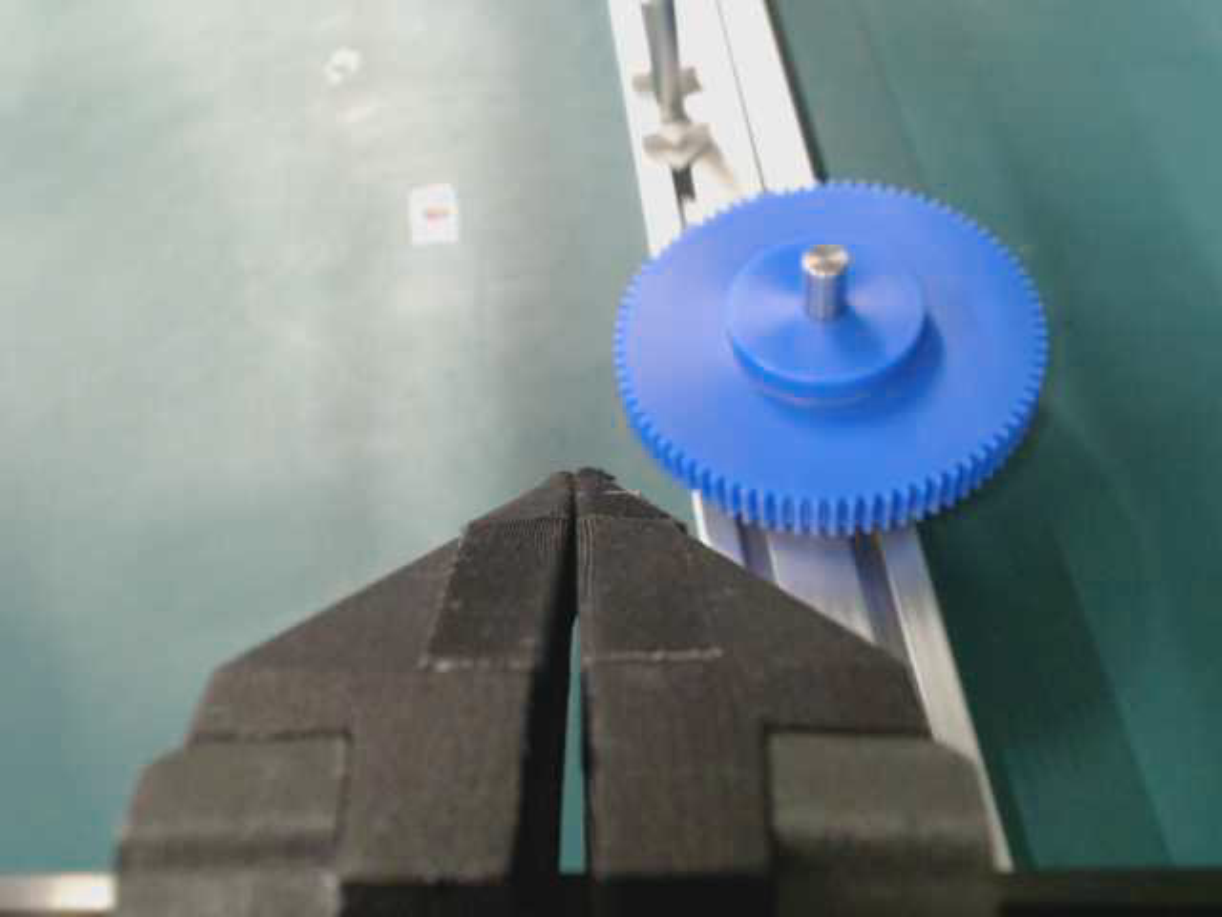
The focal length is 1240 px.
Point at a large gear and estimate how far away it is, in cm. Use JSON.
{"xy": [854, 419], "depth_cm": 31.5}
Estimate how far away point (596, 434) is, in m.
0.39
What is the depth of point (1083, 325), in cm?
38.8
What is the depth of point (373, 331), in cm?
43.4
